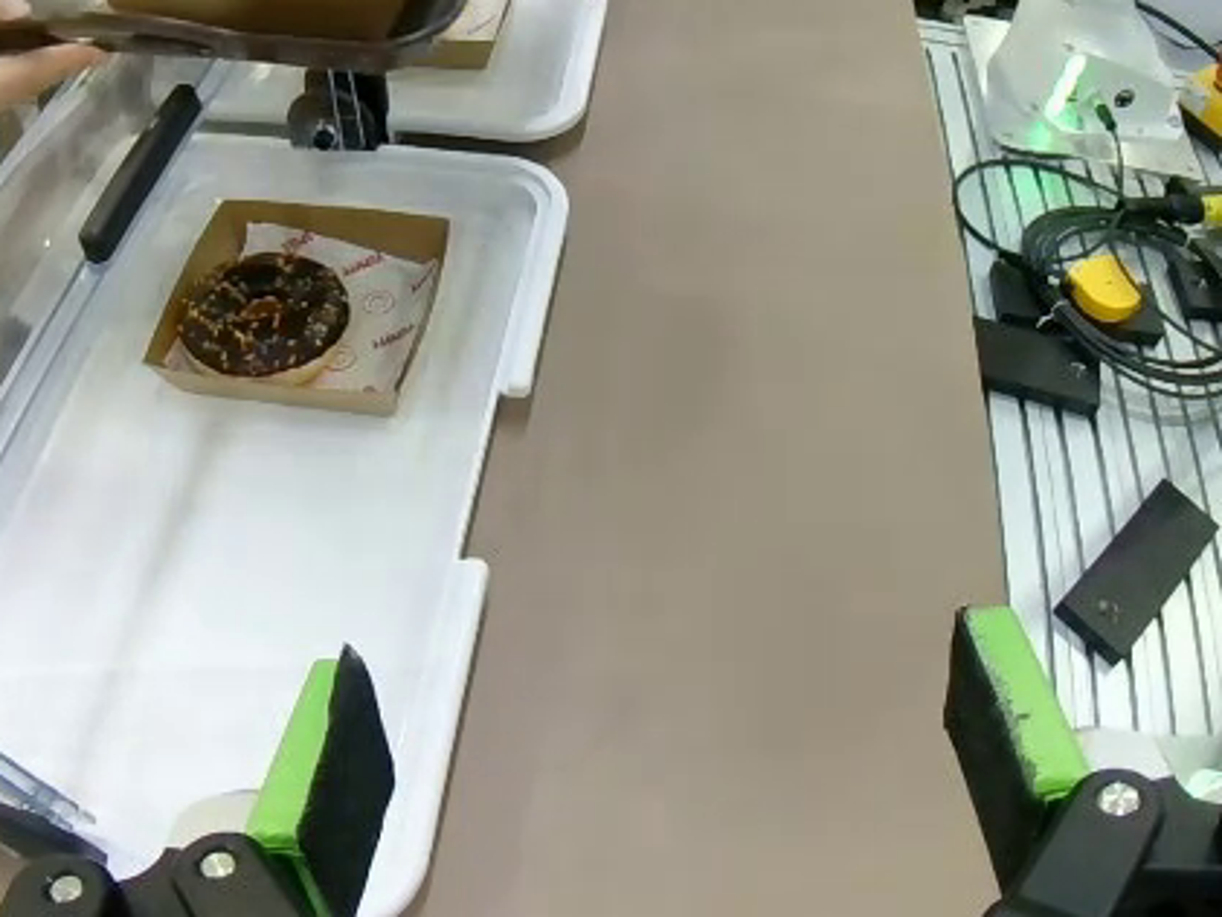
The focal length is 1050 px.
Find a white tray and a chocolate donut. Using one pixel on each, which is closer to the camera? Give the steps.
White tray: pixel (529, 97), depth ≈ 71.0 cm
Chocolate donut: pixel (265, 320), depth ≈ 54.7 cm
Depths: 54.7 < 71.0
Closer: chocolate donut
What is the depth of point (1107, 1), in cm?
85.4
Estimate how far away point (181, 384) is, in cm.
52.5
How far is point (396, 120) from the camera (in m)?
0.674
